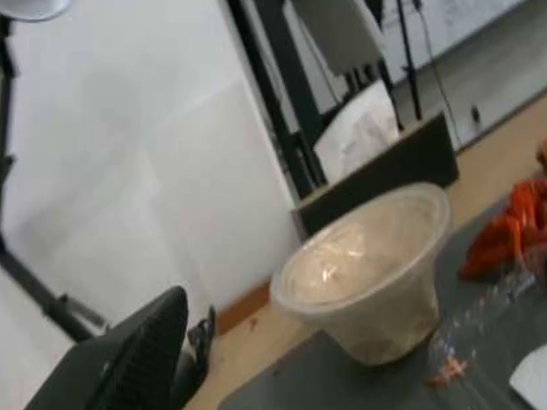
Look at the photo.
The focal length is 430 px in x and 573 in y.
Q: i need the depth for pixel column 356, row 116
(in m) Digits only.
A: 0.626
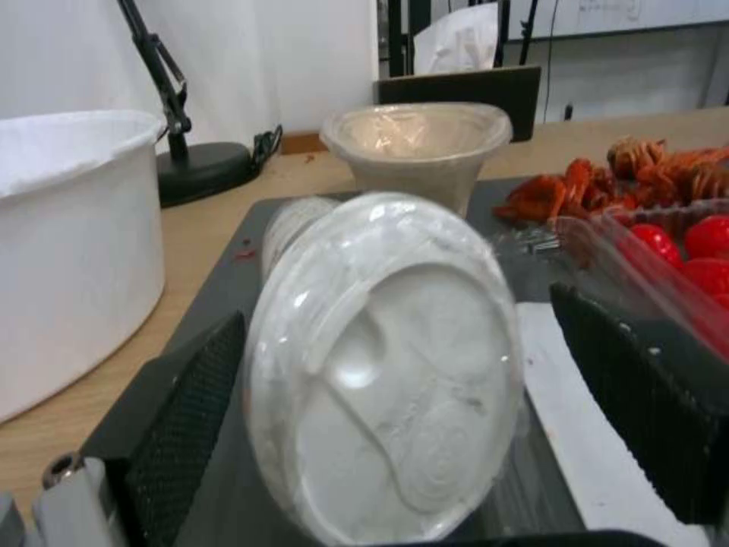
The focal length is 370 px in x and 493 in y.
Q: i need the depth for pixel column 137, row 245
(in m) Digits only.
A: 0.229
